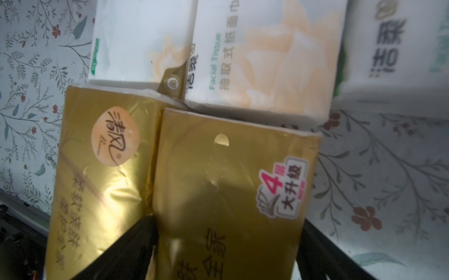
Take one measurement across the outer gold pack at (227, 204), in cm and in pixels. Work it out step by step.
Actual size: about 7.6 cm
Edge pixels: (154, 192), (304, 218)
Apparent size = sqrt((304 - 154)^2 + (218 - 192)^2) = 152 px
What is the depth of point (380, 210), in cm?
11.6
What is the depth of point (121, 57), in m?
0.114
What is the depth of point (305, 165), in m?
0.066
